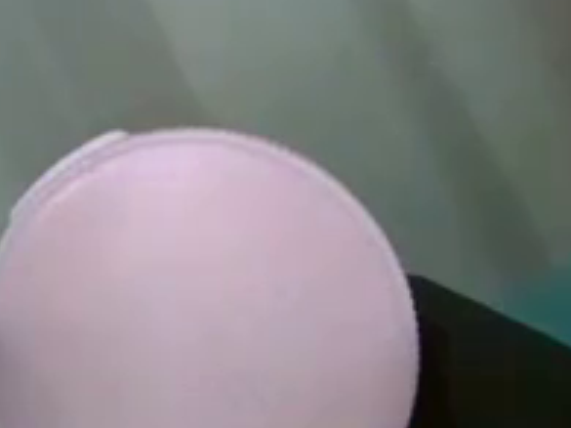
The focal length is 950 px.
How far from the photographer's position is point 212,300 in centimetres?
9.3

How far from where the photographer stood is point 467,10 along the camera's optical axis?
0.181m

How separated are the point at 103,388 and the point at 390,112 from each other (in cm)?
10.2

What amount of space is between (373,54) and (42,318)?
105mm

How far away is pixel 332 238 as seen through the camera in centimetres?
9.4

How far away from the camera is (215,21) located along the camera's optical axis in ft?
0.584

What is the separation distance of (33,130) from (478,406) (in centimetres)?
11.2

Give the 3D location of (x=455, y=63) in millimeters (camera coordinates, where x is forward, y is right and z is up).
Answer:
(181, 30, 28)

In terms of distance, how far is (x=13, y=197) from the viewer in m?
0.175

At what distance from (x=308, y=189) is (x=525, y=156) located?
3.85 inches

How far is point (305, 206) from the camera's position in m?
0.093

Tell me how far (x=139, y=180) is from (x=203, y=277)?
1.1 centimetres

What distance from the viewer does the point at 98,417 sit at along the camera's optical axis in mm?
93

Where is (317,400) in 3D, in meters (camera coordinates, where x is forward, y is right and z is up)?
(0.095, 0.003, -0.018)

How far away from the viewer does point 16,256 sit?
91 mm

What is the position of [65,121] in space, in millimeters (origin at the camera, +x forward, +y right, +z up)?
(176, -42, 17)

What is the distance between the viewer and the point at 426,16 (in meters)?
0.181
